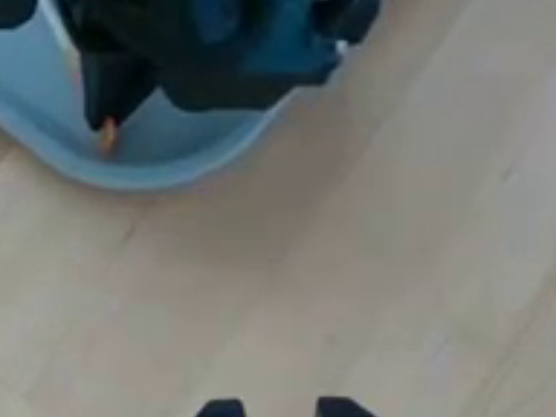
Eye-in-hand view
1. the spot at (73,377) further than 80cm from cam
no
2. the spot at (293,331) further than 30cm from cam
yes
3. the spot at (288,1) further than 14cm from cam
yes
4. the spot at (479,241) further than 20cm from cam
yes
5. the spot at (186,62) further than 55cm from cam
no
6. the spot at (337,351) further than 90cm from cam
no
